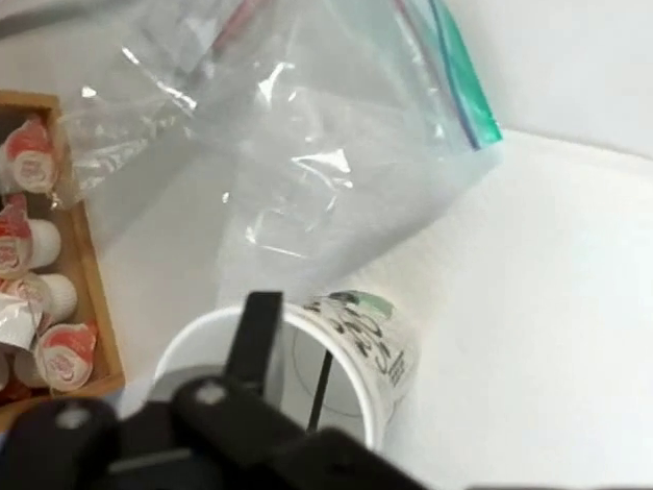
the point at [295, 6] z-depth:
37cm
the point at [362, 80] depth value:
37cm
the point at [607, 62] depth:
33cm
the point at [445, 203] vs the point at [152, 290] farther:
the point at [152, 290]
the point at [88, 20] camera distance:
42cm
distance from camera to the point at [10, 354]:
42cm
3D dist the point at [10, 354] to the point at [152, 290]:
8cm
